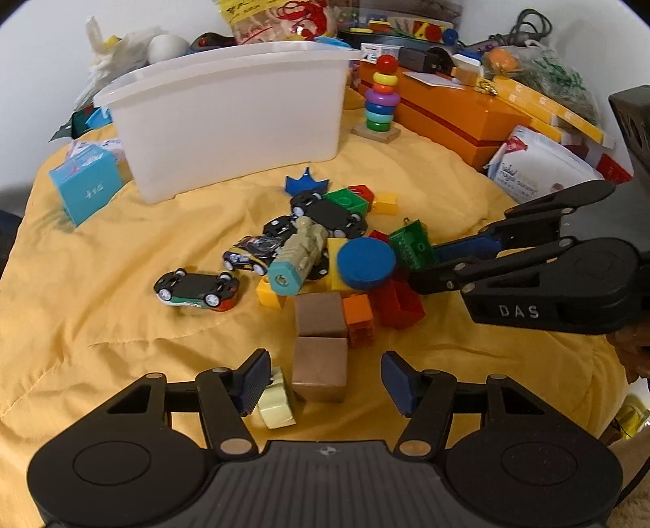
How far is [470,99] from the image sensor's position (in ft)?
1.07

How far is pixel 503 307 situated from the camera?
115mm

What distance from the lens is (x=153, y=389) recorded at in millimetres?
80

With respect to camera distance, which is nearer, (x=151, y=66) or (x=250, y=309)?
(x=250, y=309)

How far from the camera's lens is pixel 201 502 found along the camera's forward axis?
0.133 ft

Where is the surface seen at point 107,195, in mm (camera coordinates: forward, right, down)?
(287, -266, -115)

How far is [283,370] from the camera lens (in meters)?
0.18

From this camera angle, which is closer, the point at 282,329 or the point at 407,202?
the point at 282,329

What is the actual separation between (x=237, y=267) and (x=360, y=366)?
0.379 ft

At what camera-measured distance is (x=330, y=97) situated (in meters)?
0.28

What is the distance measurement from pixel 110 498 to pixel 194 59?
18.07 inches

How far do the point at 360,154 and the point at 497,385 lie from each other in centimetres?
34.0

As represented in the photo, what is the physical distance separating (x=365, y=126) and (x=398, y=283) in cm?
32.4

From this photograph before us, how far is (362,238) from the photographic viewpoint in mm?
207

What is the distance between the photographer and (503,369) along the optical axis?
181 mm

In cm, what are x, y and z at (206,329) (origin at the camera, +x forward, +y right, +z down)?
(19.7, -8.2, 2.7)

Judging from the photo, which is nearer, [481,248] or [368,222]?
[481,248]

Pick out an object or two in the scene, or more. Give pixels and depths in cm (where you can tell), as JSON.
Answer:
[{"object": "translucent white plastic tub", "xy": [227, 122], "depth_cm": 25.9}, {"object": "glossy orange rectangular box", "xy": [459, 109], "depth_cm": 33.6}, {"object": "flat round blue wooden disc", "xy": [365, 262], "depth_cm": 19.4}, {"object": "wooden ring-stacking tower", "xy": [379, 101]}, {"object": "teal cardboard cube", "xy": [87, 182], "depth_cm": 25.7}, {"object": "crumpled yellow quilted cloth", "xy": [122, 284], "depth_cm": 21.0}]
